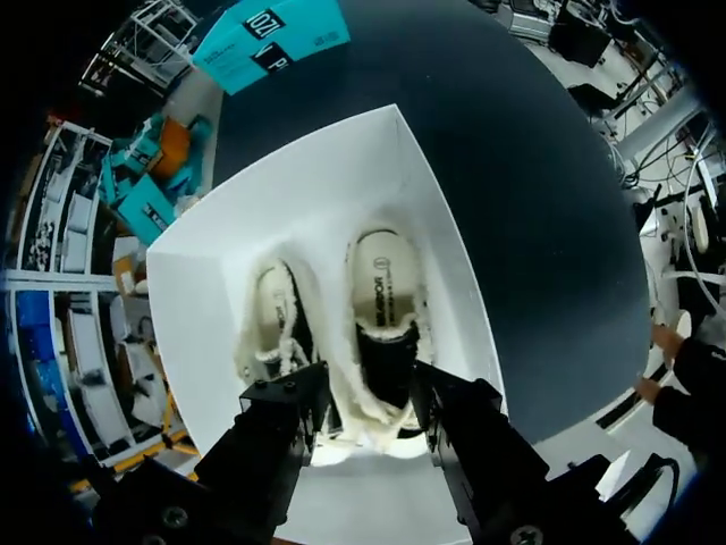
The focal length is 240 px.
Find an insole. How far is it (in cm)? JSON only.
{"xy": [383, 258], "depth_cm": 24.3}
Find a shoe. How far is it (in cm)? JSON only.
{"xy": [288, 341], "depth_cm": 19.4}
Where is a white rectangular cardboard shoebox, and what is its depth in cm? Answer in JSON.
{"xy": [359, 173], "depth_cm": 21.6}
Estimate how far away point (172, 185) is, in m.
1.073
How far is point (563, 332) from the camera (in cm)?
22.8
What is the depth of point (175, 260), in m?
0.217
